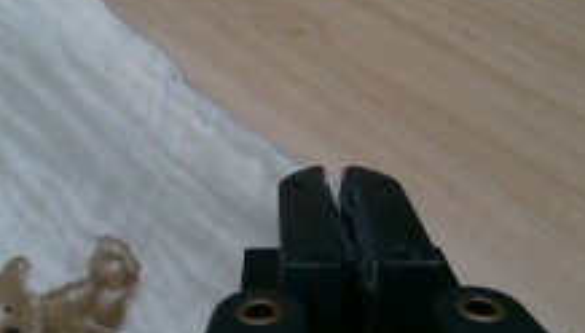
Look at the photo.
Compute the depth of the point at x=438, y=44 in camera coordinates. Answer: Approximately 261 millimetres
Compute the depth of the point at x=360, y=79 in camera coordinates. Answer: Approximately 248 millimetres
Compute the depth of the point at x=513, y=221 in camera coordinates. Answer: Approximately 210 millimetres
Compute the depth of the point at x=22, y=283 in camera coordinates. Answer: Approximately 190 millimetres
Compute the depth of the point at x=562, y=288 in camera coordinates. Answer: Approximately 195 millimetres
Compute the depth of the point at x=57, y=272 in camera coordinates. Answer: Approximately 188 millimetres
